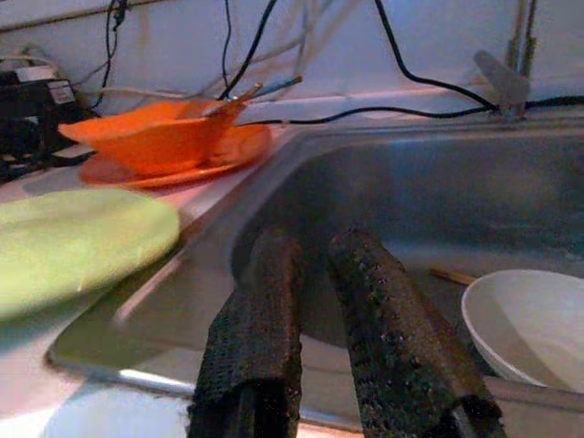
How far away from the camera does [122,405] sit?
0.443 ft

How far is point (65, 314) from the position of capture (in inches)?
7.46

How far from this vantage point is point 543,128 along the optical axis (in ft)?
1.31

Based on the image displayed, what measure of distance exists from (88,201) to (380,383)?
1.052 feet

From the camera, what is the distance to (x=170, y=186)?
14.31 inches

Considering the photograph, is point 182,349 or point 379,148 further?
point 379,148

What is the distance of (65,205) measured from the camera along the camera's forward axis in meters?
0.31

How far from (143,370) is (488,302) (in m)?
0.32

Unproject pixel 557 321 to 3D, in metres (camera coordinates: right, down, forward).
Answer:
(0.243, 0.098, 0.328)

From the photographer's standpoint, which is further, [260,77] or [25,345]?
[260,77]

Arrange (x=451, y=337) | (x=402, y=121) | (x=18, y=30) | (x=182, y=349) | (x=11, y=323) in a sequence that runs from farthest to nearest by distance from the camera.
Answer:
(x=18, y=30)
(x=402, y=121)
(x=11, y=323)
(x=182, y=349)
(x=451, y=337)

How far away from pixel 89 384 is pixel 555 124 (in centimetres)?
48.1

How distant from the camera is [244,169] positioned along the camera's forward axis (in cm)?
38.8

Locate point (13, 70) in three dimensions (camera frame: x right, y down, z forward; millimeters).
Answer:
(-454, -234, 592)

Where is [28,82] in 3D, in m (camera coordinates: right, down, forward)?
(-0.424, -0.212, 0.585)

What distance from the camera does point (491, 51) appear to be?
1.470 ft

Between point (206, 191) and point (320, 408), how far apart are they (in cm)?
25.5

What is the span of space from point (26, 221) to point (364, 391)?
32.7 cm

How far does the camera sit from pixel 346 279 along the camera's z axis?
82mm

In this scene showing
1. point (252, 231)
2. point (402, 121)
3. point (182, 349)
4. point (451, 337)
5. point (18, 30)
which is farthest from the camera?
point (18, 30)

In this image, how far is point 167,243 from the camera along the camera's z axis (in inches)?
9.25

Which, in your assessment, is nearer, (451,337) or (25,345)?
(451,337)

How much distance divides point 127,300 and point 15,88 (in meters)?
0.57
